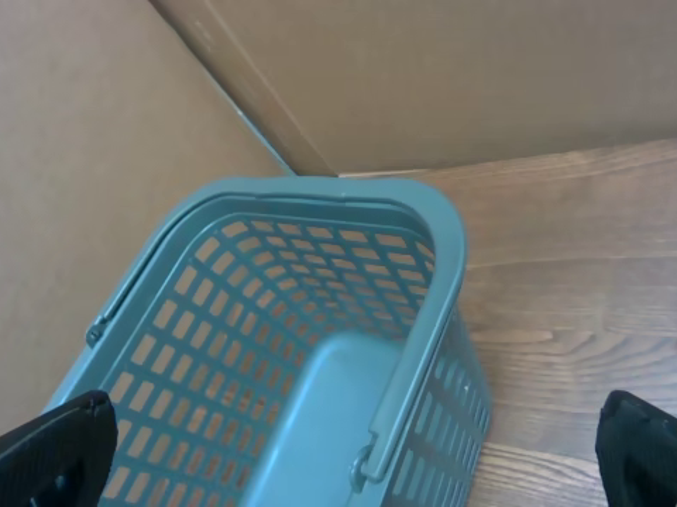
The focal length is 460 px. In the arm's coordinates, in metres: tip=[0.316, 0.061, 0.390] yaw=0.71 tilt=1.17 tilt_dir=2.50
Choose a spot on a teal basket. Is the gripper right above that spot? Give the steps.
Teal basket: pixel (447, 261)
Where the gripper would land: below the image
Error right in the image ≈ 0.003 m
Error up in the image ≈ 0.120 m
Image right, in the arm's axes = (cos(yaw), sin(yaw)) = (cos(0.71), sin(0.71)) = (0.758, 0.652)
Image up, in the arm's axes = (-sin(yaw), cos(yaw)) = (-0.652, 0.758)
Move = error right * image right + error up * image up = 0.003 * (0.758, 0.652) + 0.120 * (-0.652, 0.758) = (-0.076, 0.093) m
Goal = tip + move = (0.316, 0.061) + (-0.076, 0.093) = (0.240, 0.154) m
Length of the move = sqrt((-0.076)^2 + 0.093^2) = 0.120 m
Lined up (within 0.02 m)? 0.120 >= 0.02, so no
